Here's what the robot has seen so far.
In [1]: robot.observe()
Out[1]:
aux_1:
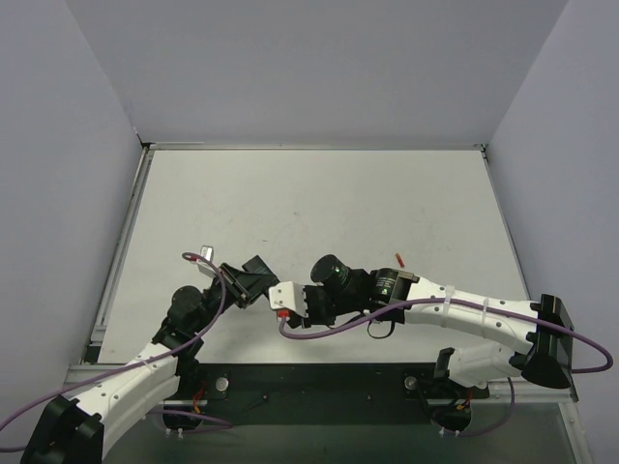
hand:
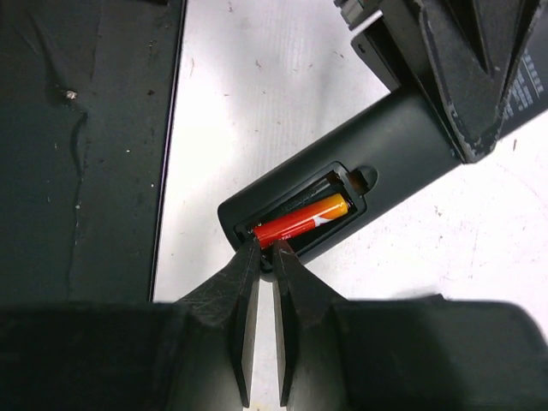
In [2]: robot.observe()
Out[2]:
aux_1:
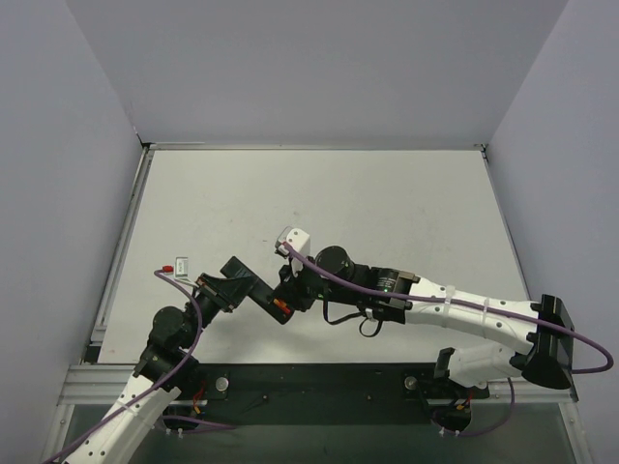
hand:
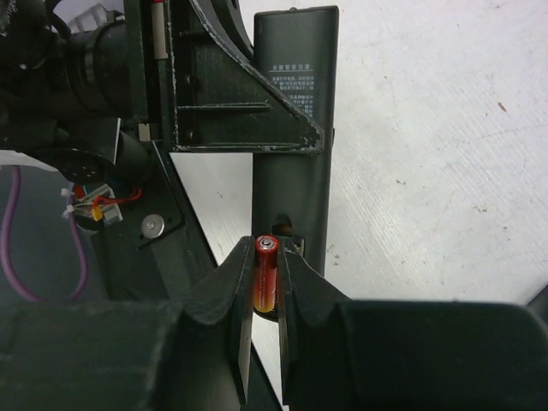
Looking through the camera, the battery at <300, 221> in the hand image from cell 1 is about 146 mm away.
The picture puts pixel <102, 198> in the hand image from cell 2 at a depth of 406 mm.
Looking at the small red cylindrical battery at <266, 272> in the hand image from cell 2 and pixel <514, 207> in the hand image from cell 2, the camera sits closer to the small red cylindrical battery at <266, 272> in the hand image from cell 2.
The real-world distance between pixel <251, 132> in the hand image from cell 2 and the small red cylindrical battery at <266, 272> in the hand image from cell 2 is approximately 82 mm.
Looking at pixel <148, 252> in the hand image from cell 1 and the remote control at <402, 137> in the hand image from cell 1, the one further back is pixel <148, 252> in the hand image from cell 1.
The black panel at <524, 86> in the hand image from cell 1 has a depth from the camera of 146 mm.
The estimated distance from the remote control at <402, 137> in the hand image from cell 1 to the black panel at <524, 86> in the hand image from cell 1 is 58 mm.
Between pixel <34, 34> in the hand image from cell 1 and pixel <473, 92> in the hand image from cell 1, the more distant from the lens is pixel <34, 34> in the hand image from cell 1.
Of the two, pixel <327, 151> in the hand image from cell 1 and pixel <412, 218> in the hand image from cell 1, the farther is pixel <412, 218> in the hand image from cell 1.
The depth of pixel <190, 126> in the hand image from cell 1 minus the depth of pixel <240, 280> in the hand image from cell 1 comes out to 193 mm.
